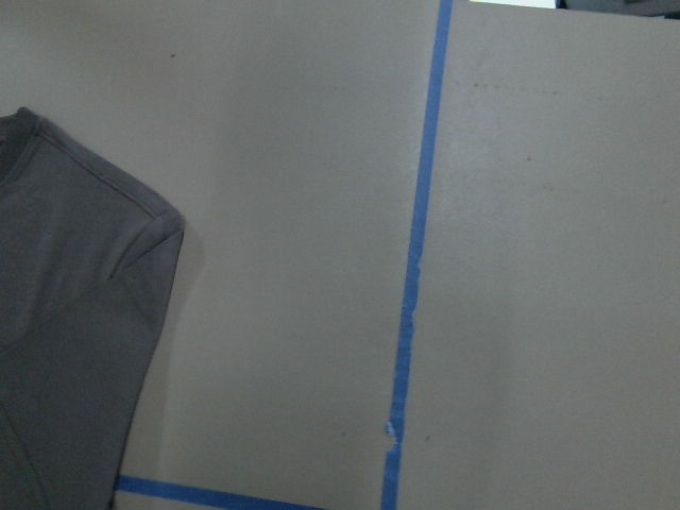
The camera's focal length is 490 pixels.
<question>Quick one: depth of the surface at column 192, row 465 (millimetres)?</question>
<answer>325 mm</answer>
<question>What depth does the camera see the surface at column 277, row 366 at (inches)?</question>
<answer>13.4 in</answer>
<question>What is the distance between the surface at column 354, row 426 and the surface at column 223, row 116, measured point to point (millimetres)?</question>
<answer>254 mm</answer>
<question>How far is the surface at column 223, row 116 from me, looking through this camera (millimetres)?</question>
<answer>390 mm</answer>
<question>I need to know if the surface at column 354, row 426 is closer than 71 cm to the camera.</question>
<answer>Yes</answer>
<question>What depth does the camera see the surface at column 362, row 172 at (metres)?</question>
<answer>0.373 m</answer>
